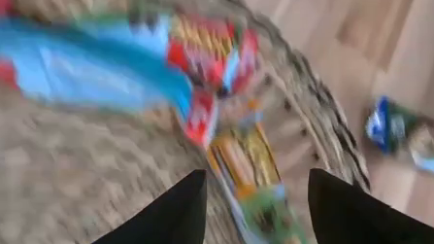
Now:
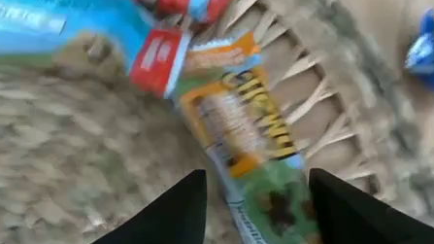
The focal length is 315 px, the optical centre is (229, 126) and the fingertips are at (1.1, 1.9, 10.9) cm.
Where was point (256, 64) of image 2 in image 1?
[258, 121]
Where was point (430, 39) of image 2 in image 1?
[383, 115]
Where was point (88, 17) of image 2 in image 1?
[158, 86]
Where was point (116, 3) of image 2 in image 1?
[176, 77]
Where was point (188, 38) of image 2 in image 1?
[218, 102]
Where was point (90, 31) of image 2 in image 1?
[159, 96]
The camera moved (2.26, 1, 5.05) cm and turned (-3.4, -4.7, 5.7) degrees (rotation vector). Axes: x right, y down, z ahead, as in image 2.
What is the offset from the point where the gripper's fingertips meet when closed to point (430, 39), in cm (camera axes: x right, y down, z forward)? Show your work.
Match in image 1: (383, 115)
Lens distortion: small
Without the rotation = (383, 115) rotated by (3.4, 4.7, -5.7) degrees = (414, 78)
Disparity in y = 78 - 39 = 39 px
Pixels from centre = 78 - 126 = -48 px
Depth = (focal length · move down - pixels from centre · move ahead) / disparity = (315 · 1 - (-48) · 5.05) / 39 = (315 - (-242.4)) / 39 = 557.4 / 39 = 14.3 cm
Right of the camera = (x - centre x) · depth / focal length = (430 - 229) · 14.3 / 315 = 9.1 cm
Down from the camera = (y - centre y) · depth / focal length = (39 - 126) · 14.3 / 315 = -3.9 cm
From the fingertips = (right, down, depth) - fingertips = (9.1, -3.9, 14.3) - (1.1, 1.9, 10.9) = (8.0, -5.8, 3.4) cm
Between the fingers? no
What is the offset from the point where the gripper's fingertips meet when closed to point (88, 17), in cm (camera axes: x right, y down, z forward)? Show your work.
Match in image 1: (158, 86)
Lens distortion: small
Without the rotation = (158, 86) rotated by (3.4, 4.7, -5.7) degrees = (180, 74)
Disparity in x = 180 - 88 = 92 px
Pixels from centre = 180 - 229 = -49 px
Depth = (focal length · move right - pixels from centre · move ahead) / disparity = (315 · 2.26 - (-49) · 5.05) / 92 = (711.9 - (-247.45)) / 92 = 959.35 / 92 = 10.4 cm
Right of the camera = (x - centre x) · depth / focal length = (88 - 229) · 10.4 / 315 = -4.7 cm
Down from the camera = (y - centre y) · depth / focal length = (17 - 126) · 10.4 / 315 = -3.6 cm
From the fingertips = (right, down, depth) - fingertips = (-4.7, -3.6, 10.4) - (1.1, 1.9, 10.9) = (-5.8, -5.5, -0.5) cm
Between the fingers? no
